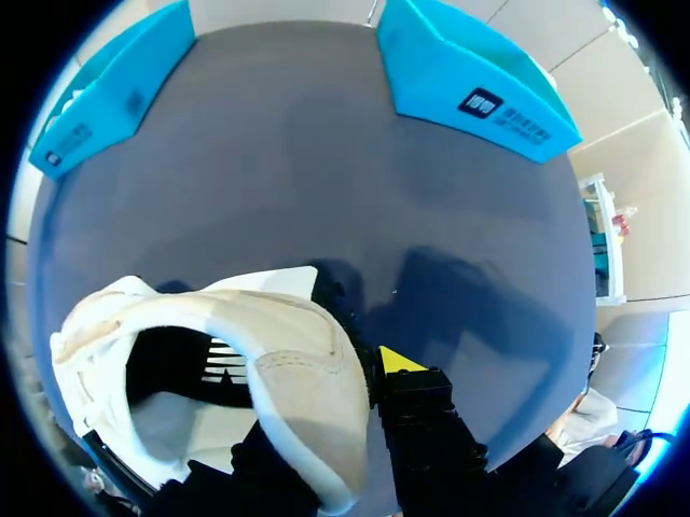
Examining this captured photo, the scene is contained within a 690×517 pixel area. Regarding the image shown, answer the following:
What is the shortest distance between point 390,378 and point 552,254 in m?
0.441

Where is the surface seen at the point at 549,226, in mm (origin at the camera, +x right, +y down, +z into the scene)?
(380, -77, 334)

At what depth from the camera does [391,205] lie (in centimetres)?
24.7

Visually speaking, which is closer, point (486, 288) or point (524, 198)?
point (486, 288)

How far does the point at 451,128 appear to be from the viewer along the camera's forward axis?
0.951ft

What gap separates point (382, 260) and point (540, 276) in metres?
0.306

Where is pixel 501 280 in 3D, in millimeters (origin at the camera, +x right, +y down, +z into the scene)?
(203, 23, 279)

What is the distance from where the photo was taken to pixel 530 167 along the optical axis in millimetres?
341

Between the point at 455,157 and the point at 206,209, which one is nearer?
the point at 206,209

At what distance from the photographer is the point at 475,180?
0.287 m

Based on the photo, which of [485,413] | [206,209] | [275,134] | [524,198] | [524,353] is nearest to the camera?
[206,209]

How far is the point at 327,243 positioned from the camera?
0.739 ft

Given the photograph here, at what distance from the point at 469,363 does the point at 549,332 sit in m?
0.224

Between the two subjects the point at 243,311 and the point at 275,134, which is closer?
the point at 243,311

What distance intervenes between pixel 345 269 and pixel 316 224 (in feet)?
0.179

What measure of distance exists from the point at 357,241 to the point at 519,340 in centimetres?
29.6

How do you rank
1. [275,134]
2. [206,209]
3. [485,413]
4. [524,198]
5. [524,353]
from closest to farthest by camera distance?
[206,209] → [275,134] → [485,413] → [524,353] → [524,198]

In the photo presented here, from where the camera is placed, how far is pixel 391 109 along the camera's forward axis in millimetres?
266

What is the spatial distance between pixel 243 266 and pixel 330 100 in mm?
239

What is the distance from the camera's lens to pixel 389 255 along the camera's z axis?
0.788ft

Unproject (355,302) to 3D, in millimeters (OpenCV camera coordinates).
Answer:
(-5, 38, 226)

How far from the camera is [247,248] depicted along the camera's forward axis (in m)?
0.205

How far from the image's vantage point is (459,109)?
9.55 inches
